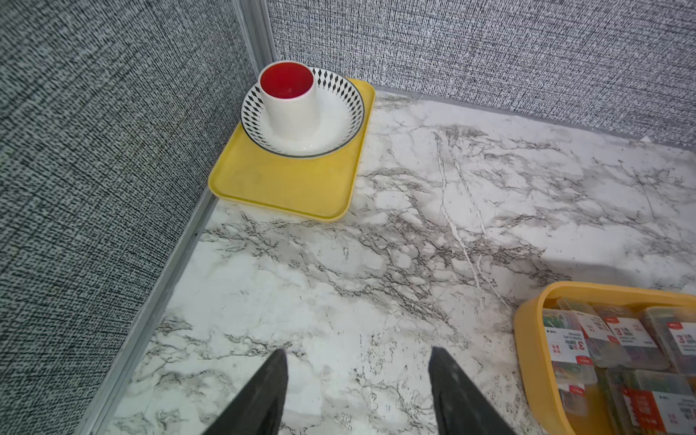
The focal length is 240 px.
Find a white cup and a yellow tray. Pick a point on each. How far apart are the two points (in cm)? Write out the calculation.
White cup: at (288, 94), depth ≈ 37.1 cm
Yellow tray: at (305, 187), depth ≈ 38.0 cm
Difference in the image plane ≈ 13.5 cm
Depth difference = 38.0 − 37.1 = 0.9 cm
Distance = √(difference in the image plane² + depth difference²) = √(13.5² + 0.9²) = 13.5 cm
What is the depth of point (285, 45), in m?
0.500
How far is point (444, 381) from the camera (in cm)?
7.3
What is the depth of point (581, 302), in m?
0.309
